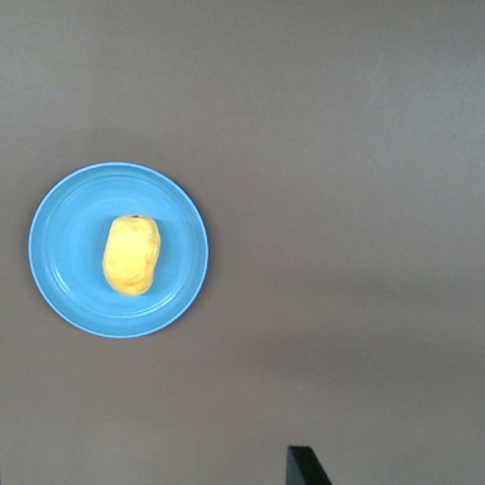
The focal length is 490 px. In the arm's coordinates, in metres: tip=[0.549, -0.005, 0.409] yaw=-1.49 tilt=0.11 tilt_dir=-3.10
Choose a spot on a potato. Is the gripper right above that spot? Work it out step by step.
Potato: pixel (133, 241)
Spot straight below the gripper: (168, 249)
Error right in the image ~ -0.036 m
Error up in the image ~ 0.016 m
Image right, in the arm's axes = (cos(yaw), sin(yaw)) = (cos(-1.49), sin(-1.49)) = (0.081, -0.997)
Image up, in the arm's axes = (-sin(yaw), cos(yaw)) = (0.997, 0.081)
Move = error right * image right + error up * image up = -0.036 * (0.081, -0.997) + 0.016 * (0.997, 0.081) = (0.013, 0.037) m
Target = tip + move = (0.549, -0.005) + (0.013, 0.037) = (0.562, 0.032) m
Length of the move = sqrt(0.013**2 + 0.037**2) = 0.039 m
Lined up (within 0.02 m)? 0.039 >= 0.02, so no
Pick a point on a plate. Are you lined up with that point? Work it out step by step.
Plate: pixel (73, 216)
Spot straight below the gripper: (168, 249)
Error right in the image ~ -0.105 m
Error up in the image ~ 0.039 m
Image right, in the arm's axes = (cos(yaw), sin(yaw)) = (cos(-1.49), sin(-1.49)) = (0.081, -0.997)
Image up, in the arm's axes = (-sin(yaw), cos(yaw)) = (0.997, 0.081)
Move = error right * image right + error up * image up = -0.105 * (0.081, -0.997) + 0.039 * (0.997, 0.081) = (0.030, 0.108) m
Target = tip + move = (0.549, -0.005) + (0.030, 0.108) = (0.579, 0.103) m
Length of the move = sqrt(0.030**2 + 0.108**2) = 0.112 m
Lined up (within 0.02 m)? 0.112 >= 0.02, so no
